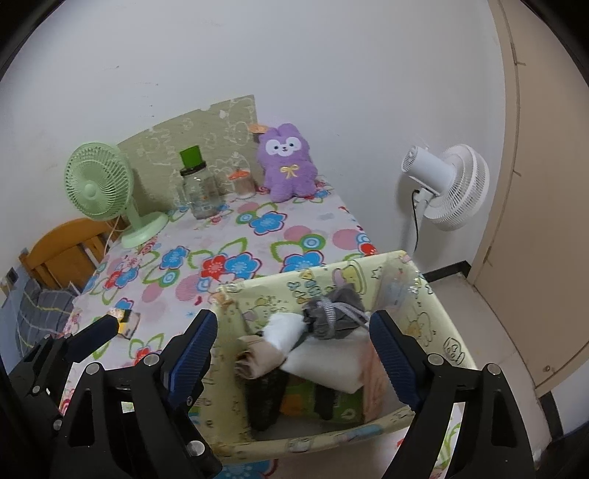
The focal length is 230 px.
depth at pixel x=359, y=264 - 21.5 centimeters
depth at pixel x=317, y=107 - 55.9 centimeters
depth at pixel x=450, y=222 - 53.5 centimeters
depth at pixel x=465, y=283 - 108.0 centimeters
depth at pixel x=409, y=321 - 19.5 centimeters
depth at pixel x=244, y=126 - 56.9 centimeters
